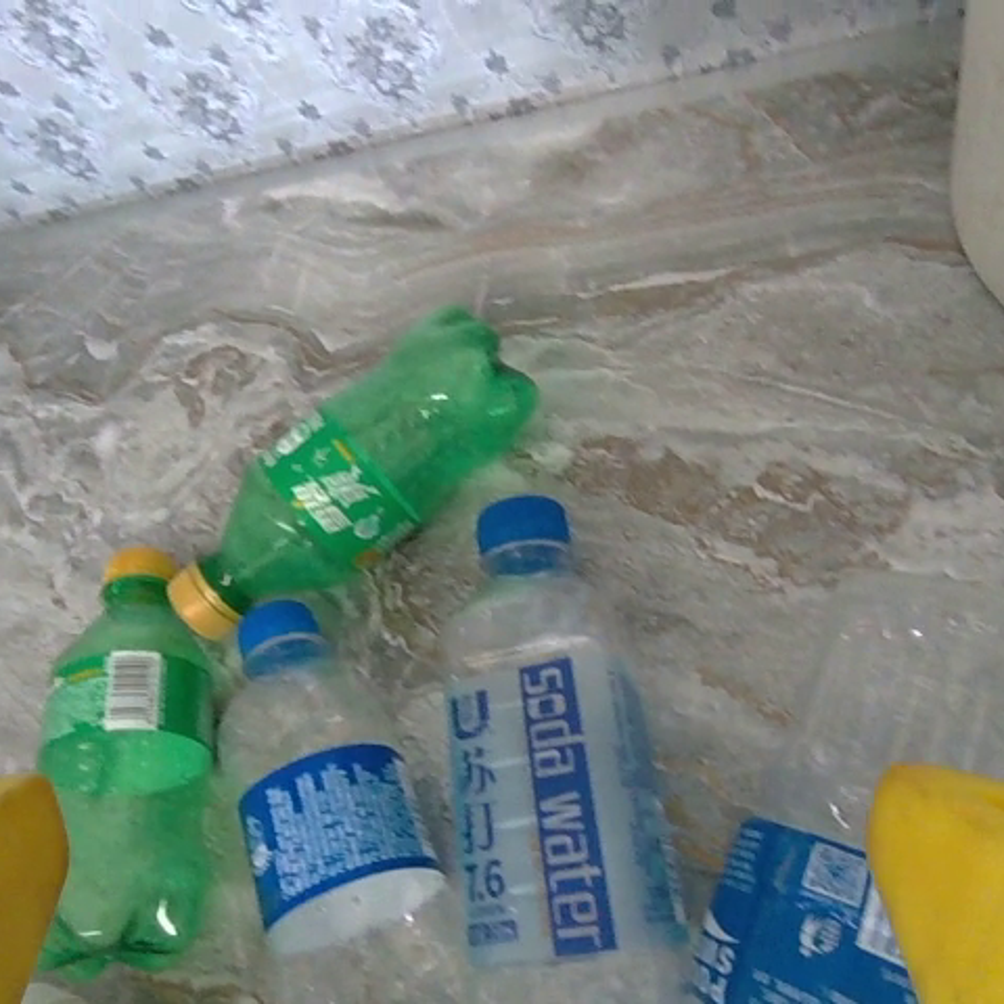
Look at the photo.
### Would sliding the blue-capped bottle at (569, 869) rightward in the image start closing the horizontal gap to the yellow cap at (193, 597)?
no

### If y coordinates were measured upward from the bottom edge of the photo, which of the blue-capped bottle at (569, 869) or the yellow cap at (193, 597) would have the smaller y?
the blue-capped bottle

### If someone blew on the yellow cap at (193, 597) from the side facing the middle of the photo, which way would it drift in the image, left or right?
left

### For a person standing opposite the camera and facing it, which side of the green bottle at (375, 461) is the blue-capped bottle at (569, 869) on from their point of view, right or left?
left

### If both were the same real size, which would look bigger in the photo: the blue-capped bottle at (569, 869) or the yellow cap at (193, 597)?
the blue-capped bottle

